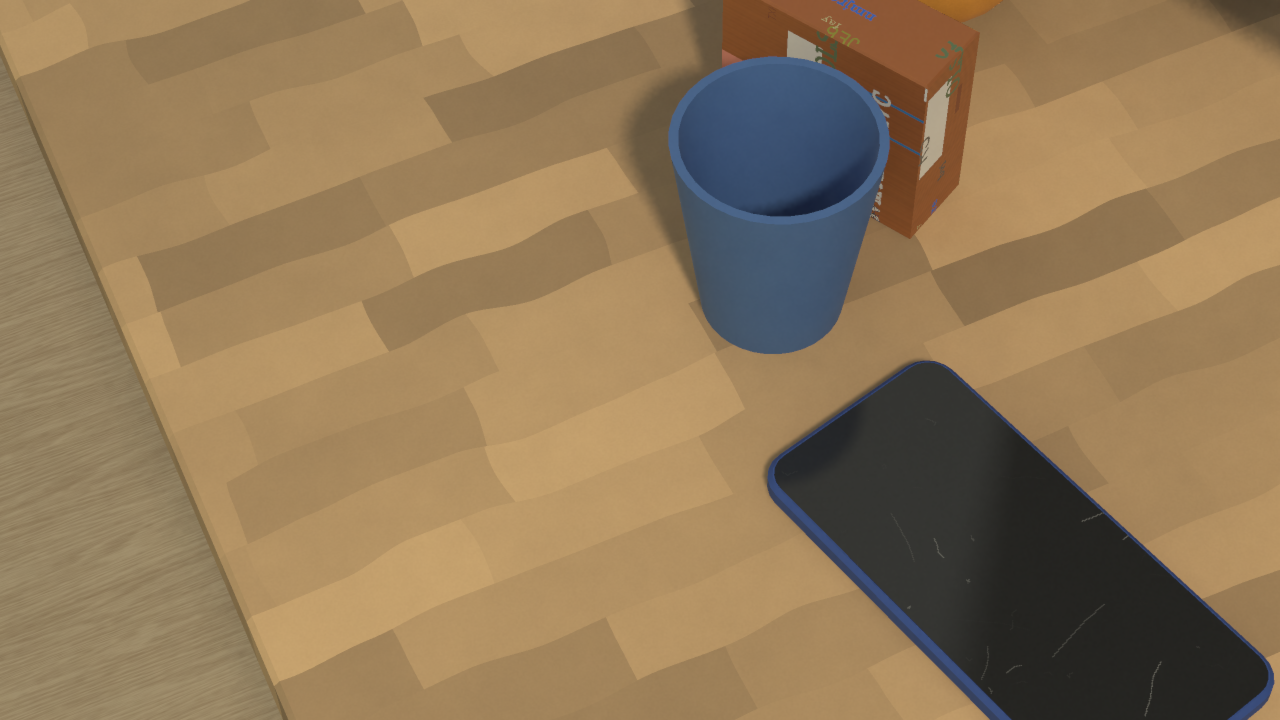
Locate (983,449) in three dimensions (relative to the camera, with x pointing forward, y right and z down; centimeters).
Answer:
(76.2, 10.7, 2.8)

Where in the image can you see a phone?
(1007, 564)

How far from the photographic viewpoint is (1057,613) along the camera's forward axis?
2.386 ft

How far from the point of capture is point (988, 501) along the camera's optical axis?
75.1cm

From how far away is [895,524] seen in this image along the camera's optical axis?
0.75 metres

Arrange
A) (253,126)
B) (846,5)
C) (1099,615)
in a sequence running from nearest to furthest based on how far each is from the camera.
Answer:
(1099,615)
(846,5)
(253,126)

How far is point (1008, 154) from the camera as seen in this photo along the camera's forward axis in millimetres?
842

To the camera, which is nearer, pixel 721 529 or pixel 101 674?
pixel 721 529

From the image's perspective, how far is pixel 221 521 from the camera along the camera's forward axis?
2.495ft

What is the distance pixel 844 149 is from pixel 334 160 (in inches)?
7.29

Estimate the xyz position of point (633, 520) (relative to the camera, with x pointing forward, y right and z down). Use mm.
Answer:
(758, -2, 50)

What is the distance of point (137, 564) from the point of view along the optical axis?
5.994 ft

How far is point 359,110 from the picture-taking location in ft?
2.82

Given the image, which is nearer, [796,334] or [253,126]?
[796,334]

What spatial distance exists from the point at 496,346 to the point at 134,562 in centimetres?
109.3

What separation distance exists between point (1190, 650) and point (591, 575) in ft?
0.59

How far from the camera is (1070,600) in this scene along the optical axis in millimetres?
730

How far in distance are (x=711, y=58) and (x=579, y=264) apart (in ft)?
0.34
